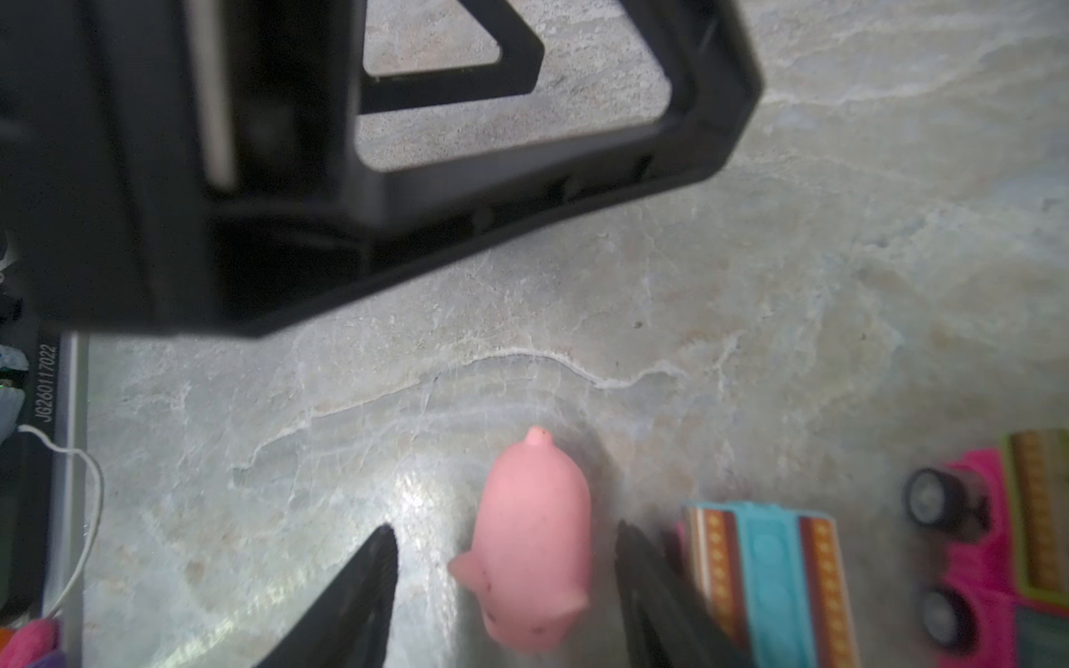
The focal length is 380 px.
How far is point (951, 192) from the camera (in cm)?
11.6
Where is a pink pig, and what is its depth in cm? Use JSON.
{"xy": [525, 566], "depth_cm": 8.7}
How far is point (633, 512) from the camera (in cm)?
10.8
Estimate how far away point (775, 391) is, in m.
0.109
